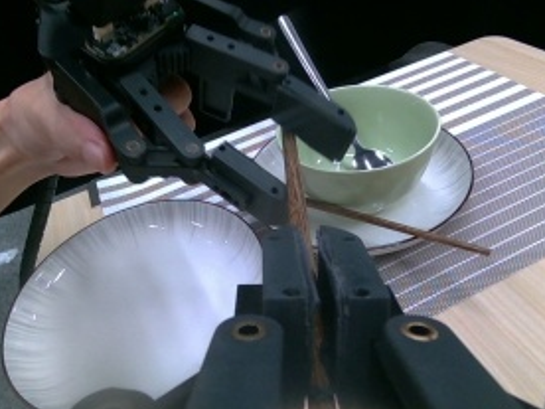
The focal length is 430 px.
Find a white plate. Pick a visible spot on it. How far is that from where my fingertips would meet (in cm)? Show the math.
Where the fingertips would meet: pixel (303, 259), depth ≈ 11.2 cm
White plate: pixel (127, 299), depth ≈ 32.3 cm
Ahead = object depth − fingertip depth = 32.3 − 11.2 = 21.1 cm
Right of the fingertips ≈ -11.6 cm
Down from the fingertips ≈ 4.3 cm
Total distance = √(ahead² + right² + down²) = √(21.1² + (-11.6)² + 4.3²) = 24.5 cm
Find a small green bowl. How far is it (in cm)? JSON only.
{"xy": [393, 115], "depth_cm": 35.3}
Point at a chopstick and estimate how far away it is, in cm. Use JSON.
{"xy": [342, 210], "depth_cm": 31.1}
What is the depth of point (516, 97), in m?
0.440
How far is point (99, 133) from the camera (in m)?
0.187
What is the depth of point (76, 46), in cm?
17.4
